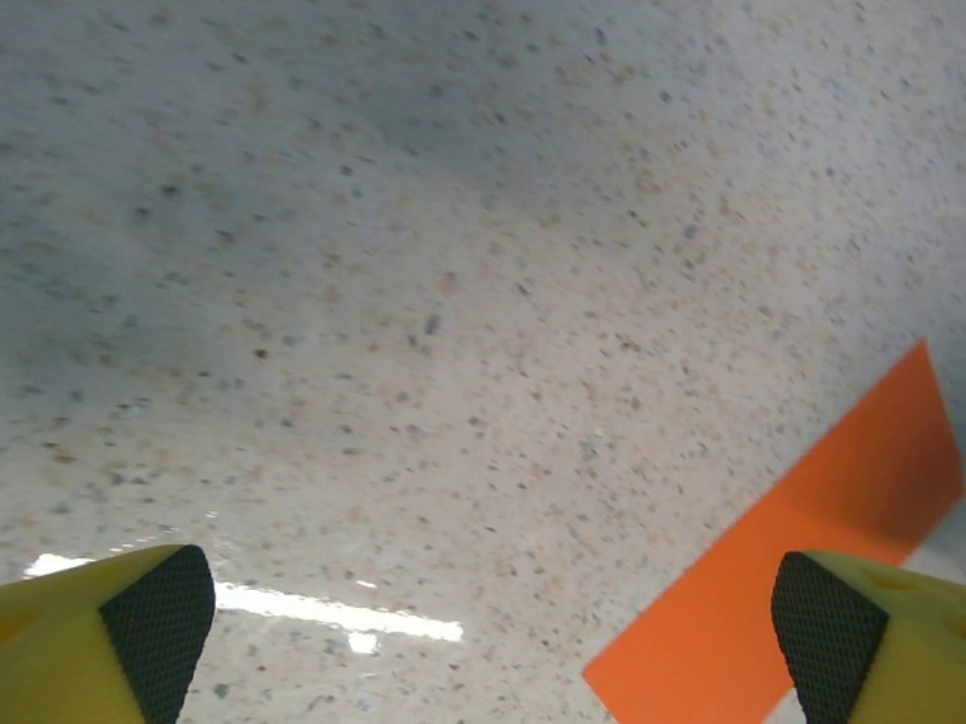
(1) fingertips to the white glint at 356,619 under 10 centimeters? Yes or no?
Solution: Yes
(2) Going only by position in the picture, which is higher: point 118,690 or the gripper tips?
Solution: In the picture, the gripper tips appear higher than point 118,690.
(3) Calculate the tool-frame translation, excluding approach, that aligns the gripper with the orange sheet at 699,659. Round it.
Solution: It's 0.08 meters right and 0.13 meters down in the gripper's frame.
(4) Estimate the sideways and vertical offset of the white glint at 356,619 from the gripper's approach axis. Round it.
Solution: To center the white glint at 356,619 on the tool axis, the gripper moves 0.04 meters left and 0.06 meters down.
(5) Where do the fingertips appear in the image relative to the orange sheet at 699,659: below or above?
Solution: In the image, the fingertips are above the orange sheet at 699,659.
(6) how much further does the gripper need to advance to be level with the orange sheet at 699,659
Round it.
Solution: 0.08 meters more.
